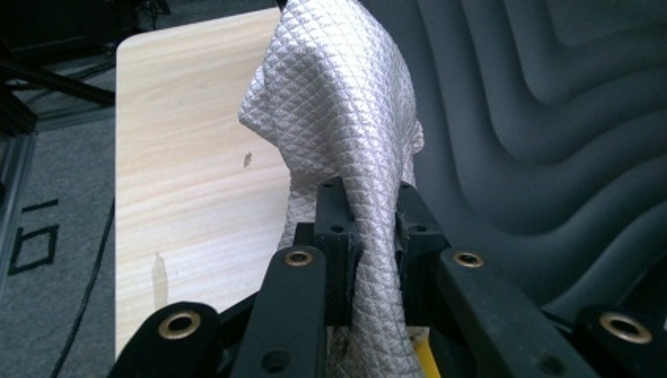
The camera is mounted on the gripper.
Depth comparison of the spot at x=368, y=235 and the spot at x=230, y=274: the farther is the spot at x=230, y=274.
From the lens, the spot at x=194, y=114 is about 32 cm away.
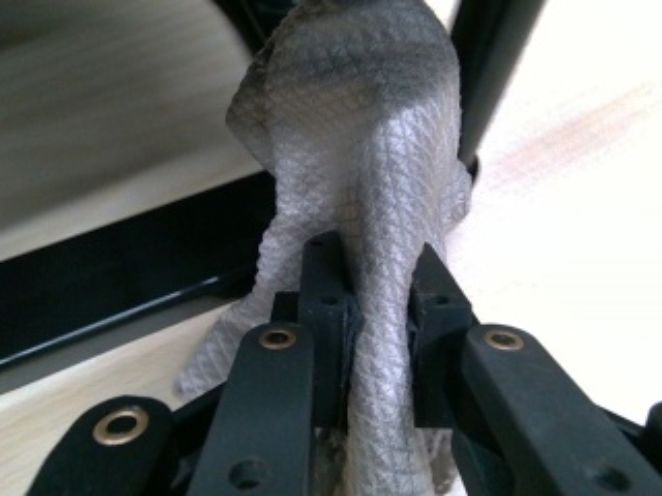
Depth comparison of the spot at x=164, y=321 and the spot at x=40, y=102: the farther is the spot at x=40, y=102.
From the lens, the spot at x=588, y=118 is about 16 cm away.
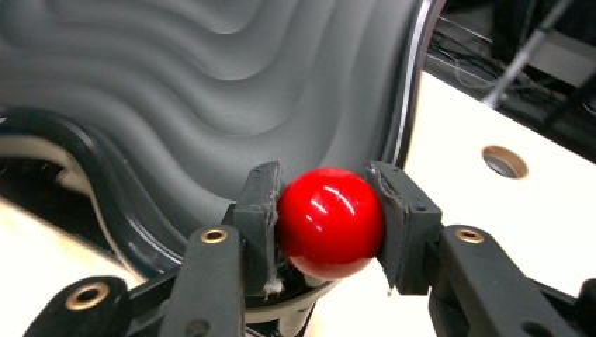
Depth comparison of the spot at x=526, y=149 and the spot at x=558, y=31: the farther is the spot at x=558, y=31.
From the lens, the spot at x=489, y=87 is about 160 cm away.
